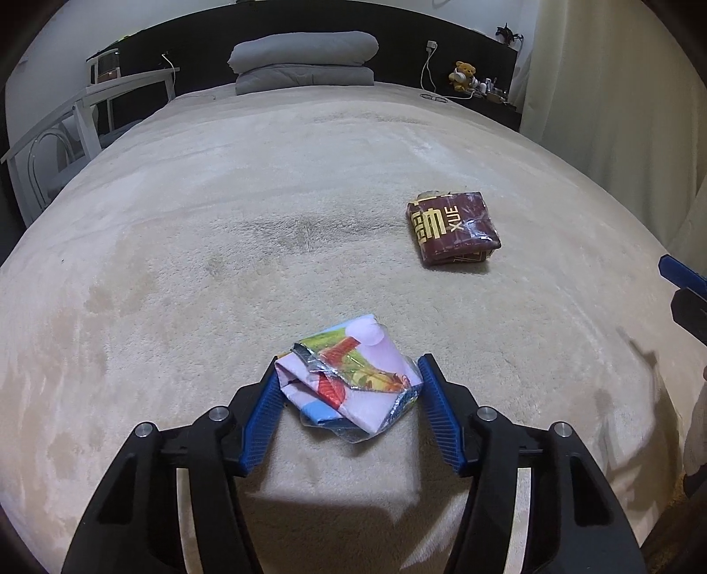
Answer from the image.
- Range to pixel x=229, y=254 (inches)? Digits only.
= 6.2
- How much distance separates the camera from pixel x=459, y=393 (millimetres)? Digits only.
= 88
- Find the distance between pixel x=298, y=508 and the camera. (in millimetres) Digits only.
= 83
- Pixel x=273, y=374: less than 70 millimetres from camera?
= no
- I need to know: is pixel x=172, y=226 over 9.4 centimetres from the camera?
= yes
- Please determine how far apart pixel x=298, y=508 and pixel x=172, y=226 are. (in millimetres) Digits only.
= 193
